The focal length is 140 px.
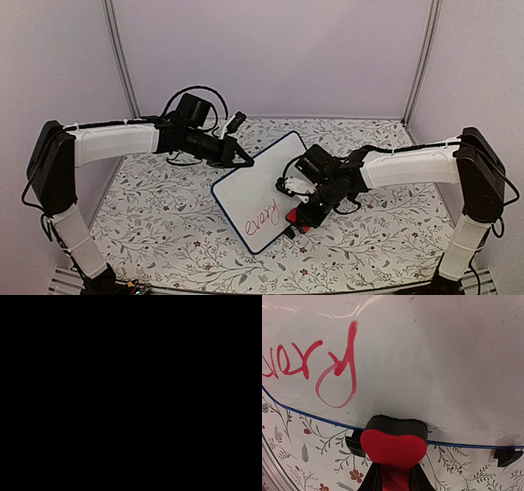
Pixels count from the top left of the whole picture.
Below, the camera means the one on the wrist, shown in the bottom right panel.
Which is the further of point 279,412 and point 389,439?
point 279,412

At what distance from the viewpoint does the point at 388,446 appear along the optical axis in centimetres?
7.5

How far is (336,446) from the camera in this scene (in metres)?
0.137

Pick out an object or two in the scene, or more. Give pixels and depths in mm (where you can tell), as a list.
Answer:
- red eraser (394, 447): 74 mm
- red writing (305, 368)

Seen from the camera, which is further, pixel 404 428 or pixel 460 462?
pixel 460 462

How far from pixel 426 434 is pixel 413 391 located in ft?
0.087

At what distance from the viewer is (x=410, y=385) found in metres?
0.072

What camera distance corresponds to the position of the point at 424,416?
0.083 metres

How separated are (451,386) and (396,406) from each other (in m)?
0.034

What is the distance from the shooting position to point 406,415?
85mm

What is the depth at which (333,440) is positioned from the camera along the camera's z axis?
0.137 meters

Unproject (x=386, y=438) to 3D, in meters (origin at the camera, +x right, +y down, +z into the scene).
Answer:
(-0.004, 0.025, 0.073)

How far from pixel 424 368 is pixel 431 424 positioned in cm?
4.1

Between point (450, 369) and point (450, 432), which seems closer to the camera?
point (450, 369)

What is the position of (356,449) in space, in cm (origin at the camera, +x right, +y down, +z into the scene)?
(-3.1, 4.8, 10.9)

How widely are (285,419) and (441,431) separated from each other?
0.605ft

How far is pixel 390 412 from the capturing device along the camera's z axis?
0.086m

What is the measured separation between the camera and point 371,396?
0.266 feet
